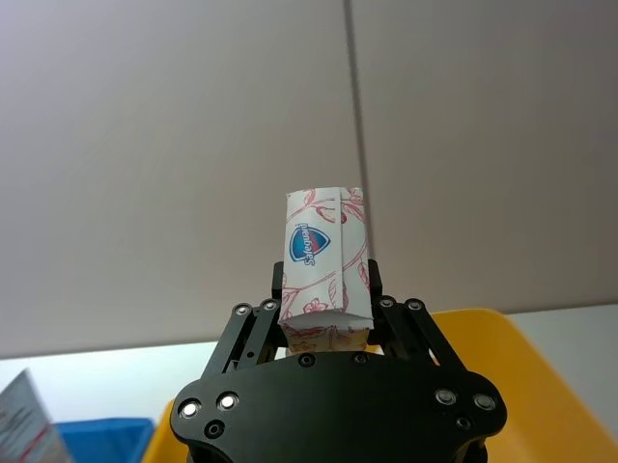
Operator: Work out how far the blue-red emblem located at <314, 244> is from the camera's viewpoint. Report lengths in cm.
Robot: 14.8 cm
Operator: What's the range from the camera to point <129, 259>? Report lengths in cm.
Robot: 51.8 cm
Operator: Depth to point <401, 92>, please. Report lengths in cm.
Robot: 41.3 cm
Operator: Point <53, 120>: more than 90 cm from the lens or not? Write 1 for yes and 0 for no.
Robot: 0
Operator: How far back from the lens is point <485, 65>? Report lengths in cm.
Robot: 40.2 cm
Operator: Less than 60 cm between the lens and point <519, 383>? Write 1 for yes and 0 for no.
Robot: 1
